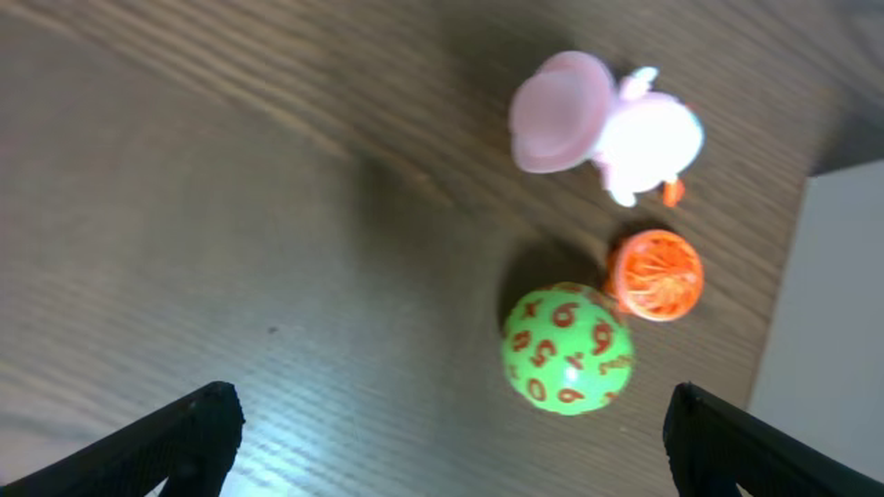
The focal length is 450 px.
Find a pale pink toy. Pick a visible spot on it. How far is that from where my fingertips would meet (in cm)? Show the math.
Where the fingertips would meet: pixel (440, 408), depth: about 9.5 cm
Pale pink toy: pixel (627, 129), depth: about 24.3 cm
Ahead = object depth - fingertip depth = 24.3 - 9.5 = 14.8 cm
Right of the fingertips: about 10.1 cm
Down from the fingertips: about -9.9 cm
Distance = sqrt(ahead^2 + right^2 + down^2) = sqrt(14.8^2 + 10.1^2 + (-9.9)^2) = 20.5 cm
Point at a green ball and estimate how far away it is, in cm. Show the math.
Pixel: (569, 359)
Edges: (550, 285), (582, 413)
Size in pixels = sqrt((582 - 550)^2 + (413 - 285)^2) = 132 px
Real size: about 6.2 cm
Distance = focal length * real size / size in pixels = 450 * 6.2 / 132 = 21.1 cm
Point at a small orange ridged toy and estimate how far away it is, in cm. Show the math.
Pixel: (655, 276)
Edges: (611, 259), (700, 289)
Size in pixels = sqrt((700 - 611)^2 + (289 - 259)^2) = 94 px
Real size: about 5.5 cm
Distance = focal length * real size / size in pixels = 450 * 5.5 / 94 = 26.3 cm
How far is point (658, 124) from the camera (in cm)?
24.0
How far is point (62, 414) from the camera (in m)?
0.224
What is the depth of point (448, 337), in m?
0.257
